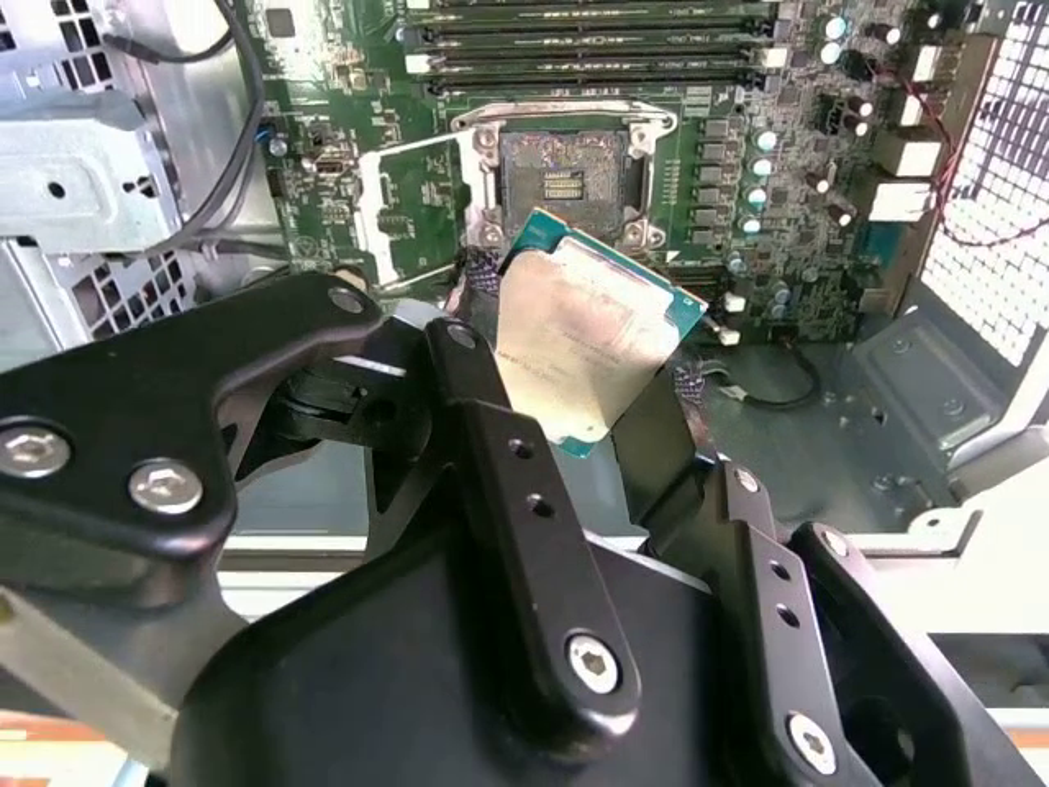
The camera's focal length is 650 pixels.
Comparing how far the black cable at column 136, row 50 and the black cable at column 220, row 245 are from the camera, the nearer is the black cable at column 136, row 50.
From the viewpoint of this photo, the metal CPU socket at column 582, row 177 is 30.8 centimeters away.
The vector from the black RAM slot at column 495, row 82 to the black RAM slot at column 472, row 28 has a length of 2.3 centimeters.
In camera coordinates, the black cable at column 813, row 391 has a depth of 32.0 centimeters.
